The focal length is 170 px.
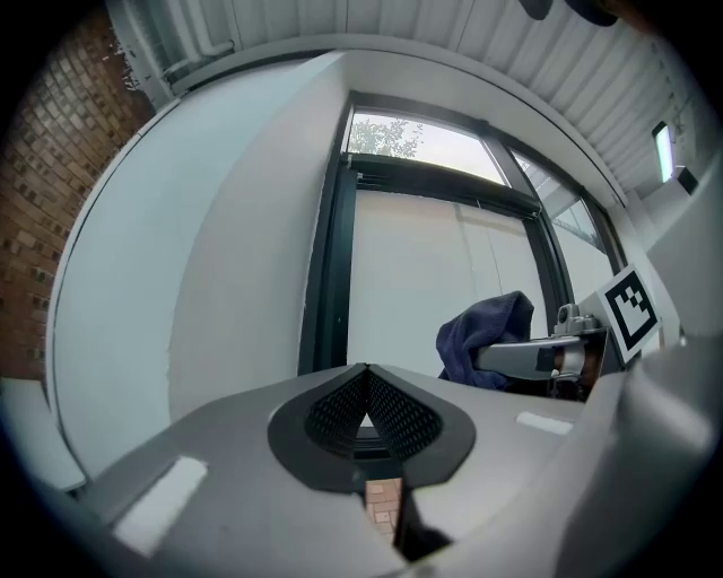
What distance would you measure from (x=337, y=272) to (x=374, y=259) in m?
0.166

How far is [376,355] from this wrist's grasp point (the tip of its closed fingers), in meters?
0.354

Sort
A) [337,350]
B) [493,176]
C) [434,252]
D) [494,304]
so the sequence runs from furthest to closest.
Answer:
[493,176] → [434,252] → [337,350] → [494,304]

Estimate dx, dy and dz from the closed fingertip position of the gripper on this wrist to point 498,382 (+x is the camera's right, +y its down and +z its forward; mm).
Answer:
(107, 28, 0)

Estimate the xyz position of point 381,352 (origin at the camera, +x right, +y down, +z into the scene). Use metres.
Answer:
(0.050, 0.180, 0.439)

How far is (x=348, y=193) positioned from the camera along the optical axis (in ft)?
1.496

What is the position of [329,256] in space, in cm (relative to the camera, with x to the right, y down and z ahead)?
(-7.8, -6.9, 39.4)

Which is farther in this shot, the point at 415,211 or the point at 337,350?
the point at 415,211

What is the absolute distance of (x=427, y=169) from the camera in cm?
49.3

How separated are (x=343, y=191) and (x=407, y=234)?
9.68 inches

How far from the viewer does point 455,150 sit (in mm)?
787

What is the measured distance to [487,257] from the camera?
534 millimetres

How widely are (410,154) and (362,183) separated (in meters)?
0.503

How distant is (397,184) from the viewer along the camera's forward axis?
519 mm

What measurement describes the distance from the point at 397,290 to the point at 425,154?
2.665ft

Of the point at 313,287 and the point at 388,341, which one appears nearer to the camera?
the point at 313,287

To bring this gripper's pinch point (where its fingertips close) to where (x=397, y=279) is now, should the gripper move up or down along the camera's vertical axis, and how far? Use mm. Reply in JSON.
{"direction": "up", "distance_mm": 73}

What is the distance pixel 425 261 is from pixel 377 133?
0.884 meters

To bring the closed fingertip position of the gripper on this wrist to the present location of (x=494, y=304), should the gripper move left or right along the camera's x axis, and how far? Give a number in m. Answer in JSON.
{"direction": "right", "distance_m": 0.114}

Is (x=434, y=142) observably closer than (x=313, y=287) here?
No

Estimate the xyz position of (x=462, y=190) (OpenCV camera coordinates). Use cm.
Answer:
(38.1, -36.6, 54.4)

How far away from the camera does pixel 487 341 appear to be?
0.410 feet

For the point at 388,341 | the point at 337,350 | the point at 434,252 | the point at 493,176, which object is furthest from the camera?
the point at 493,176

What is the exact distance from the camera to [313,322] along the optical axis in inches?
13.02

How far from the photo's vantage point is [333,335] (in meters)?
0.351

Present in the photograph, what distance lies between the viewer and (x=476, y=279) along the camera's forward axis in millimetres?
509
